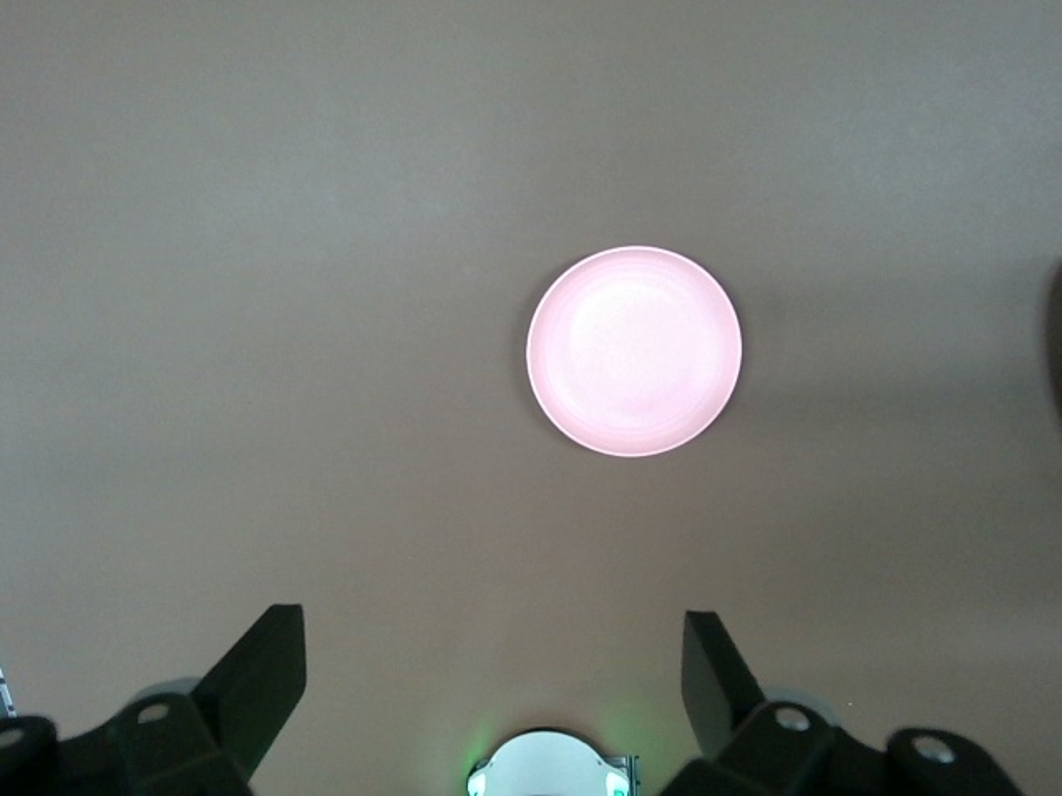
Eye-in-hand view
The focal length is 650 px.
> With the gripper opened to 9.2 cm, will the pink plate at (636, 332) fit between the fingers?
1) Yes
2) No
2
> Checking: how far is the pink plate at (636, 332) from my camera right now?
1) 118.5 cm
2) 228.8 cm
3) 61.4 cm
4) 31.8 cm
3
